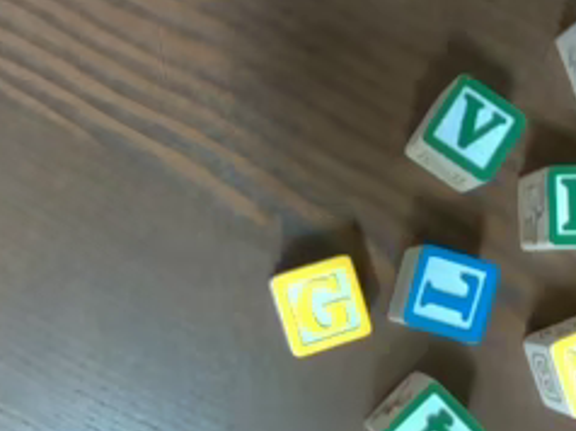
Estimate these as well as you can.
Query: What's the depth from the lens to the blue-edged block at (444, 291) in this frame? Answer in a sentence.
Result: Looking through the camera, the blue-edged block at (444, 291) is about 11.3 inches away.
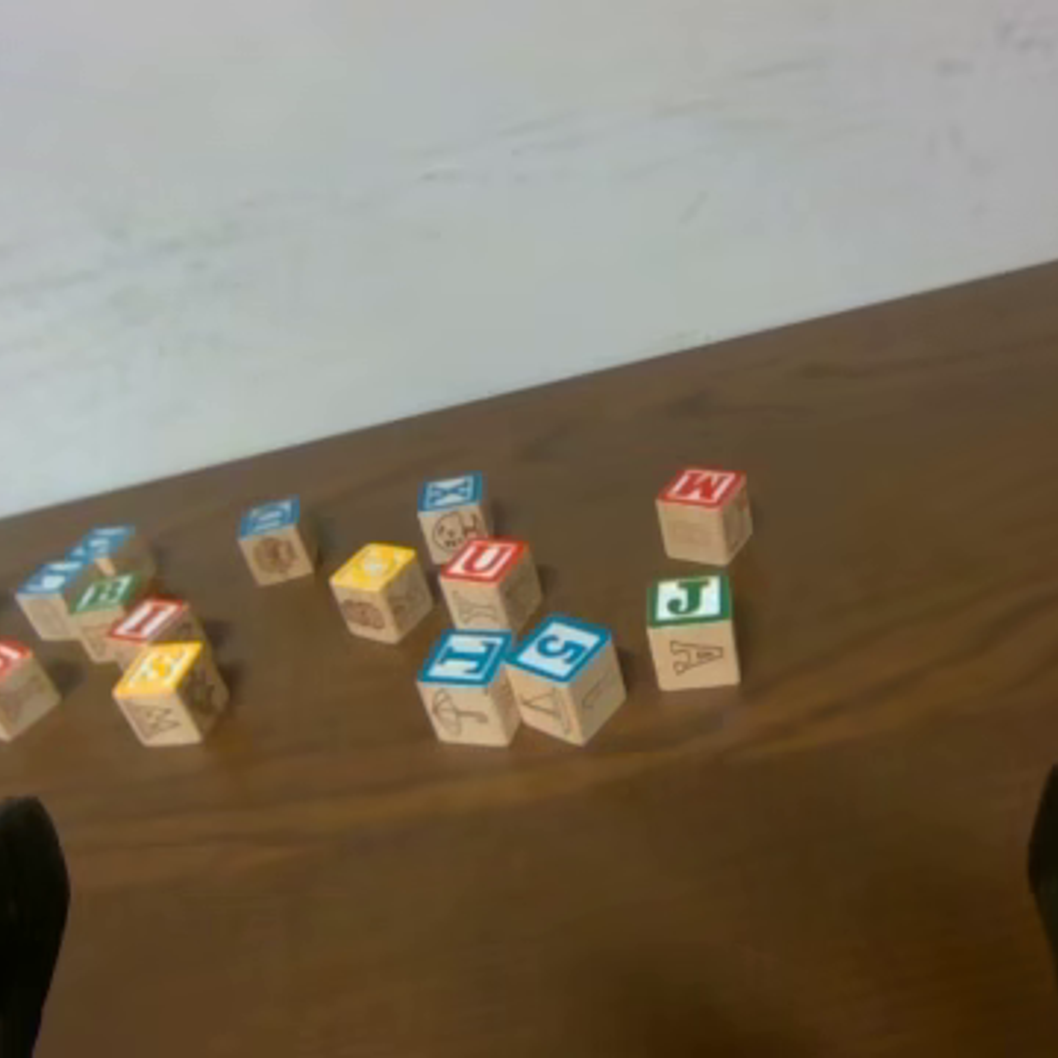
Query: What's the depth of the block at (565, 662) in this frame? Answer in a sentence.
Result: Looking through the camera, the block at (565, 662) is about 13.2 inches away.
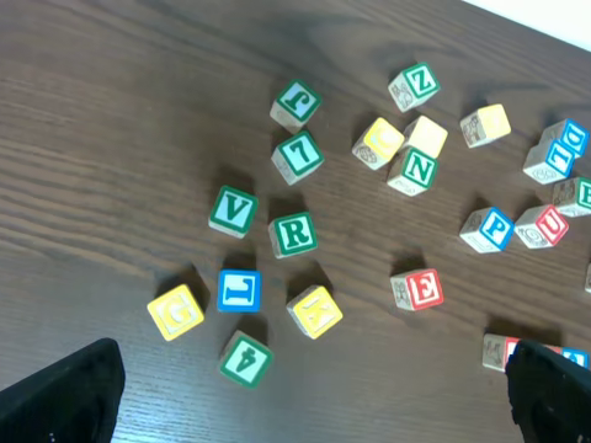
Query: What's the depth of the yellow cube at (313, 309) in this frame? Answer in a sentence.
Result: Looking through the camera, the yellow cube at (313, 309) is about 12.1 inches away.
